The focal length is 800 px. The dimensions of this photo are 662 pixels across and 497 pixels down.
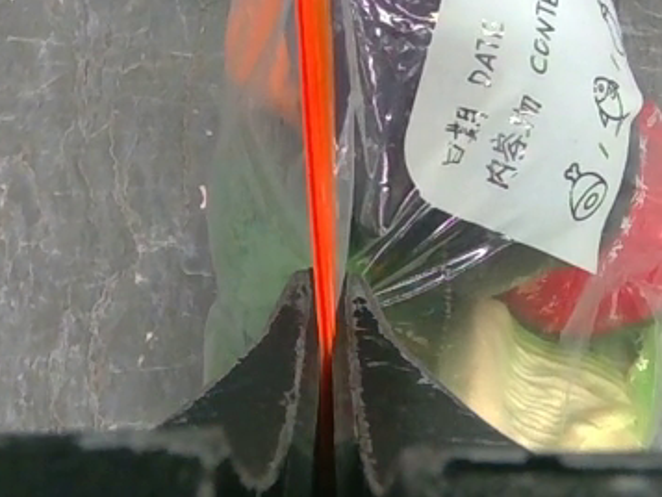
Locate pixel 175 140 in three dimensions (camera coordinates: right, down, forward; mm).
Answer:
(-72, -50, 367)

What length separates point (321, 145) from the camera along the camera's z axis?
0.13 m

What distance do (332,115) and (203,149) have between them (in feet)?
0.77

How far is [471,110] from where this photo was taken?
143mm

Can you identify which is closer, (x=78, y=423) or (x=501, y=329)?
(x=501, y=329)

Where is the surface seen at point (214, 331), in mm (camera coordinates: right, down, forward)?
(-42, 29, 294)

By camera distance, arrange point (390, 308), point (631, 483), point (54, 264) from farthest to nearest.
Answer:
point (54, 264), point (390, 308), point (631, 483)

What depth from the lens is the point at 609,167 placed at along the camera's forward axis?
0.16 m

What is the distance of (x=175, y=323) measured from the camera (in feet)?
1.15

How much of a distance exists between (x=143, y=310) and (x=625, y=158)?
0.801 ft

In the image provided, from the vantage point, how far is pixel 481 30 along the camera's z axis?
0.466 feet

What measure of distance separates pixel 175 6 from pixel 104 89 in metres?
0.05

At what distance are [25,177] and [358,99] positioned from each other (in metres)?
0.28

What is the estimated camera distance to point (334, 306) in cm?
12.6

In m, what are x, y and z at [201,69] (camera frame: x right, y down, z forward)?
(-0.061, -0.084, 0.372)

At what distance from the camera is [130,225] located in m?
0.36

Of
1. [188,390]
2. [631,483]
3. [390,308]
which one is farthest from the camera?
[188,390]

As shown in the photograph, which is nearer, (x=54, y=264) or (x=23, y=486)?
(x=23, y=486)

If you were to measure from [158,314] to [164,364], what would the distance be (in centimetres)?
2.2

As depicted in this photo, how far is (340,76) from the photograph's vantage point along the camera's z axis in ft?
0.46

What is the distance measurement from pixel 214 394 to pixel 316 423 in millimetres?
15

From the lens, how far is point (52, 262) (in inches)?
14.44

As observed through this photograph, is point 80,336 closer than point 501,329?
No
